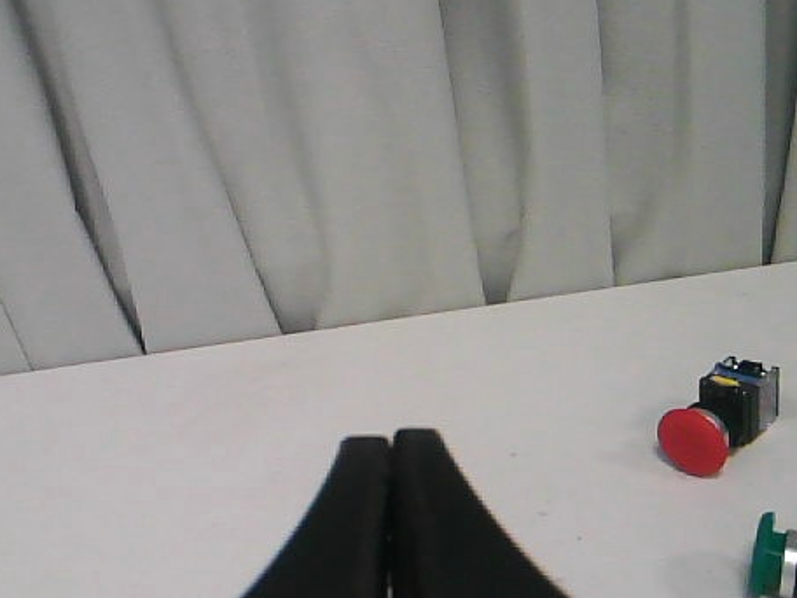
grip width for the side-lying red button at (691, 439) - 36 mm
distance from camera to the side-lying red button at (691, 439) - 451 mm
